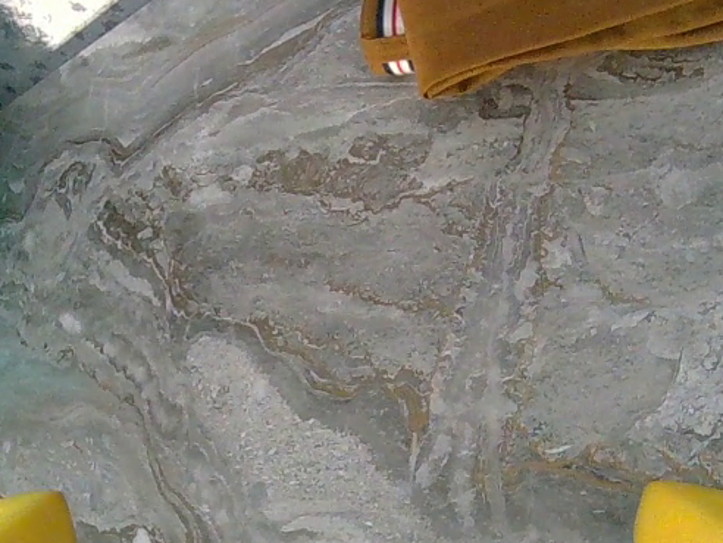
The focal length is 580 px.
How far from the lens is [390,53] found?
0.289 m

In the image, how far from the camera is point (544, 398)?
0.234 m

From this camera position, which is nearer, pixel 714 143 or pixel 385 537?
pixel 714 143

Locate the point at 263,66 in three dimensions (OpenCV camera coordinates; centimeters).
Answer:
(-6.3, -13.2, 37.5)

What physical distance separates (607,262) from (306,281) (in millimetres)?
153

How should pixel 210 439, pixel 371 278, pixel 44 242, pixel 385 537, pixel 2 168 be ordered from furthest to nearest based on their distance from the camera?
pixel 2 168 → pixel 44 242 → pixel 210 439 → pixel 371 278 → pixel 385 537

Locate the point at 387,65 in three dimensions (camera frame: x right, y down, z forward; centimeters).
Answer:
(1.3, -10.4, 29.7)

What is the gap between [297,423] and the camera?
295 mm

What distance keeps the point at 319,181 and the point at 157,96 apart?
0.184 metres

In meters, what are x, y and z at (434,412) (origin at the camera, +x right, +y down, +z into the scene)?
(0.033, 0.064, 0.257)

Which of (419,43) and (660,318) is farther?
(419,43)

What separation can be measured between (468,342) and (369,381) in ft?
0.175

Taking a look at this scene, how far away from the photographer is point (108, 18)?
49.8cm

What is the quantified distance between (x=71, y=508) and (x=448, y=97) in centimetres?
35.4

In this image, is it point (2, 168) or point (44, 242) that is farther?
point (2, 168)

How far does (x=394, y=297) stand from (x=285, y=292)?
0.069 metres

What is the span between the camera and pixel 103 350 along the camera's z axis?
0.395 meters

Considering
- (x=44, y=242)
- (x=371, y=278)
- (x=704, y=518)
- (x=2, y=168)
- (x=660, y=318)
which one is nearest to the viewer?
(x=704, y=518)

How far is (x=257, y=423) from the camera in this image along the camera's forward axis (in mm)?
308

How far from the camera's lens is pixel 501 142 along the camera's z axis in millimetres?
272

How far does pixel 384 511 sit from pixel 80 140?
0.395 metres

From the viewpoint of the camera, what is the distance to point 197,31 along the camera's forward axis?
0.423 meters

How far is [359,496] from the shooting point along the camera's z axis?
26.6 centimetres
